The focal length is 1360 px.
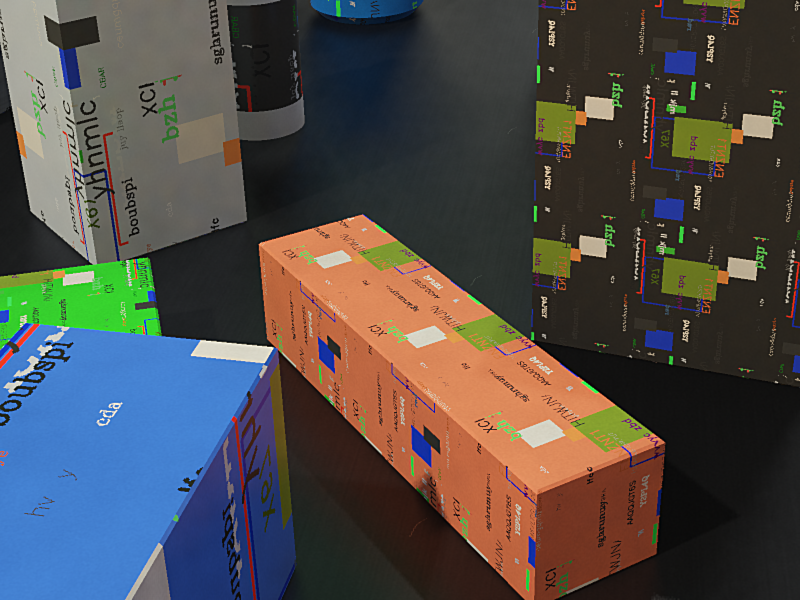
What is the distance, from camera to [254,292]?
21.00 inches

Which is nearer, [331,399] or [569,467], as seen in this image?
[569,467]

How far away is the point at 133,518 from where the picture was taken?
0.293 metres

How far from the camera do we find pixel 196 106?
0.551 metres

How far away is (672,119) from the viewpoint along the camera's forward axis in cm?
43.4

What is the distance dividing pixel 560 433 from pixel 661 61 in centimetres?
12.9

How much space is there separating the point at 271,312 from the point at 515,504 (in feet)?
0.509

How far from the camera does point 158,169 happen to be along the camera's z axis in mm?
552

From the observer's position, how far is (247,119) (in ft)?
2.173

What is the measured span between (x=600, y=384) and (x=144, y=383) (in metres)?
0.186

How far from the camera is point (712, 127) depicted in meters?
0.431

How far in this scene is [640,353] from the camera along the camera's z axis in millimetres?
480

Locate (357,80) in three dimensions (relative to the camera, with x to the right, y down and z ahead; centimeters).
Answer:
(-2.3, -11.9, 73.6)

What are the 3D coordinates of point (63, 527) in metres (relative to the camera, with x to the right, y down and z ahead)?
(-0.072, 0.049, 0.291)

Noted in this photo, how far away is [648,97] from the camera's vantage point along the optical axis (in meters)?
0.434

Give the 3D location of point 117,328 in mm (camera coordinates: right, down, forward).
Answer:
(-94, 9, 450)

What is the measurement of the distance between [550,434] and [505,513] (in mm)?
25

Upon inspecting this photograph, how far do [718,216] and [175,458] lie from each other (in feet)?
0.703

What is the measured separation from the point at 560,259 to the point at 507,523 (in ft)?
0.427

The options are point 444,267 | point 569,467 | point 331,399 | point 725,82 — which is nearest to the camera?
point 569,467

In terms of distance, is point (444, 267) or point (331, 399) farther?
point (444, 267)

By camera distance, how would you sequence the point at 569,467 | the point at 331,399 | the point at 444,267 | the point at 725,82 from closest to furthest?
the point at 569,467, the point at 725,82, the point at 331,399, the point at 444,267
